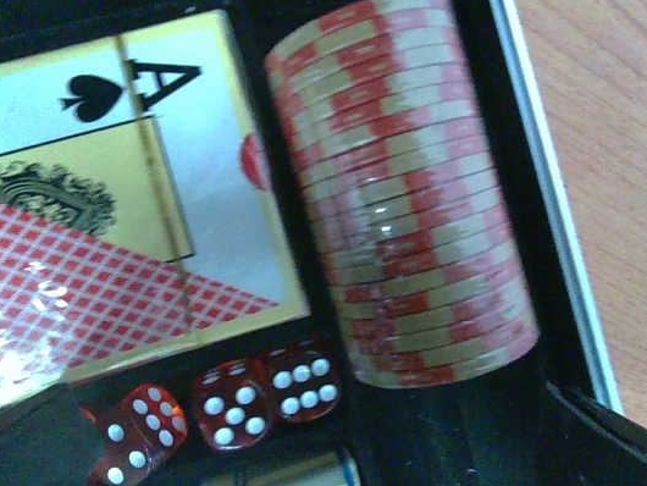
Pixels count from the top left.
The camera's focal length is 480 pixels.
1. How far back is the spot at pixel column 559, row 23 relative to the spot at pixel column 51, row 326, as seen by the camera (millimetres)? Say it as you would aloud.
forty-six millimetres
2. please estimate depth for the spot at pixel column 245, row 298
Report lengths in millimetres. Say it as you would aloud.
ninety-six millimetres
3. need distance the spot at pixel column 192, row 22 to the spot at pixel column 559, row 23
Report lengths in millimetres. Say it as you would aloud.
one hundred four millimetres
4. What's the depth to the spot at pixel column 192, row 22 (millimetres)? Say it as you would aloud.
ninety-four millimetres
5. How far is the spot at pixel column 260, row 95 from me, looking through this camera (millimetres)? Say it as you would aloud.
ninety-eight millimetres
6. Depth estimate for the spot at pixel column 95, row 110, please. Report lengths in millimetres. Say it as you would aloud.
ninety millimetres
7. What's the distance to the spot at pixel column 492, row 310 from the camera position (millimetres)? Say it as you would aloud.
eighty-six millimetres
